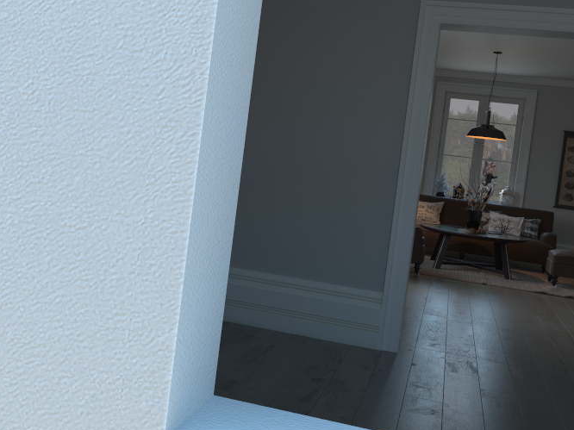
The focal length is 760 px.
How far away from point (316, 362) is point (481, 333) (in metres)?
1.95

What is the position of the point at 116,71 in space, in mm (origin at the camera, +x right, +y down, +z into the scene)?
(-213, -179, 937)

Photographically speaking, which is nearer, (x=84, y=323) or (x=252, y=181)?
(x=84, y=323)

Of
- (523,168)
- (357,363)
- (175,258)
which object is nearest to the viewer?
(175,258)

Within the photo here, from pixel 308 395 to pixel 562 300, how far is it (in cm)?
527

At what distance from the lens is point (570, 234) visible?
11.5 metres

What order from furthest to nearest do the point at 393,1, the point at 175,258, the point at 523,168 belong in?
the point at 523,168, the point at 393,1, the point at 175,258

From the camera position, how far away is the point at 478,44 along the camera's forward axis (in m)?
9.19

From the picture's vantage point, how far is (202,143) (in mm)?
924

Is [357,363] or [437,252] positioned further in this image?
[437,252]

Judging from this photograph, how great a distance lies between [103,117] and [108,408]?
1.20 feet

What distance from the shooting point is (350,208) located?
494 centimetres

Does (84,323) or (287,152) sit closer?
(84,323)

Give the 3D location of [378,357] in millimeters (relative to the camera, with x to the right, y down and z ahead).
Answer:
(547, 852, 4725)

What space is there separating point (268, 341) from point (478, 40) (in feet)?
18.2

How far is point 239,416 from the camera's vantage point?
107 centimetres

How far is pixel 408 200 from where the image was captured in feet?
15.9

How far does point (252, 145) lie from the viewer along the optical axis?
16.6ft

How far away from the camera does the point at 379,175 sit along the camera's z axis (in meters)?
4.89

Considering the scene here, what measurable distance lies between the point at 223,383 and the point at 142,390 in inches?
113

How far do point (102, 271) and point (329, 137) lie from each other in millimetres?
4064

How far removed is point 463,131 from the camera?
1183 centimetres

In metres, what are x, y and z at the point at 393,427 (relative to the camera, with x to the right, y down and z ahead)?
(0.46, 0.94, 3.49)
